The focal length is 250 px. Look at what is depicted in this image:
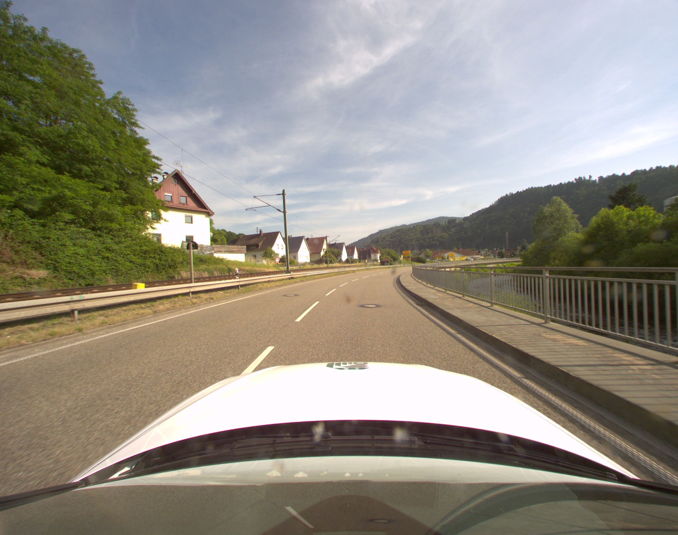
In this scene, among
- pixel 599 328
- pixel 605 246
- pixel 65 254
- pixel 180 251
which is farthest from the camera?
pixel 605 246

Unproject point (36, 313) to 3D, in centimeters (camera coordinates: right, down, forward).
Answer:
(-668, 103, 552)

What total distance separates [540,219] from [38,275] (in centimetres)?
5843

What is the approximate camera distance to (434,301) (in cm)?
923

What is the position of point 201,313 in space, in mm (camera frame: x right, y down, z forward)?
(-4378, 1456, 7805)

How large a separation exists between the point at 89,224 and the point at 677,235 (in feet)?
159

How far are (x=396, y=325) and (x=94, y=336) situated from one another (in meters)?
6.64

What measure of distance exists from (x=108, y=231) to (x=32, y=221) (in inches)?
146

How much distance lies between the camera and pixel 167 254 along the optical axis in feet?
60.3

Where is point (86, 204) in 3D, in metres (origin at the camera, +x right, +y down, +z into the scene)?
(-14.31, -3.35, 14.12)

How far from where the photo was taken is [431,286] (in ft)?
49.4

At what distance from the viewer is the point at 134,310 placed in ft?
23.1

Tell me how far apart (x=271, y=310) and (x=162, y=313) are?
320 cm

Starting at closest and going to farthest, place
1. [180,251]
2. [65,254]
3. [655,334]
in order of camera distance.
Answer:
1. [655,334]
2. [65,254]
3. [180,251]

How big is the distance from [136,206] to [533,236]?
2207 inches

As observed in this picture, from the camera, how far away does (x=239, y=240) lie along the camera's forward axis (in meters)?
73.9

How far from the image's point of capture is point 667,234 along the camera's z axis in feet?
84.1

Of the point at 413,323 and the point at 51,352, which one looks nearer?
the point at 51,352

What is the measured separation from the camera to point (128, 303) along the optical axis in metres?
7.43

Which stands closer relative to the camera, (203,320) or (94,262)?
(203,320)

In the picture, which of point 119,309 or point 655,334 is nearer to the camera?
point 655,334

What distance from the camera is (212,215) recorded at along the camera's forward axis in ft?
121

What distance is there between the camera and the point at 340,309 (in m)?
8.79
